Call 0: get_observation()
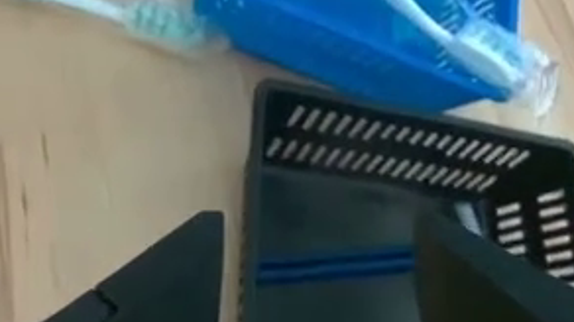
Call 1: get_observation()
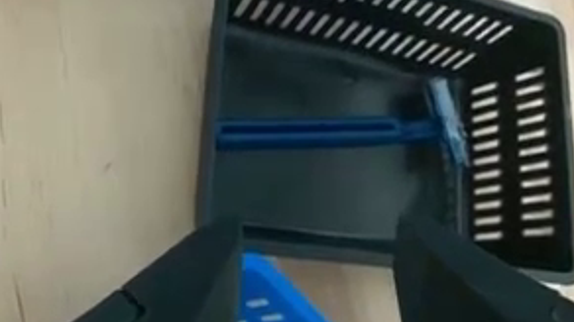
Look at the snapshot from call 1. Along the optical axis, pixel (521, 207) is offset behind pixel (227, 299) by 18.7 centimetres.
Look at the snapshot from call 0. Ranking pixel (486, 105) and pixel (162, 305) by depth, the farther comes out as pixel (486, 105).
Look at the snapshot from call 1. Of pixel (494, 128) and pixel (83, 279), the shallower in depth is pixel (83, 279).
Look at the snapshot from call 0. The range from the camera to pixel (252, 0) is 25.3 centimetres.
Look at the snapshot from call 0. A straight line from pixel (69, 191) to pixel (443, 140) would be 15.7 centimetres long.
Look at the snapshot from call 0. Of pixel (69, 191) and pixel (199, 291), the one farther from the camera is pixel (69, 191).
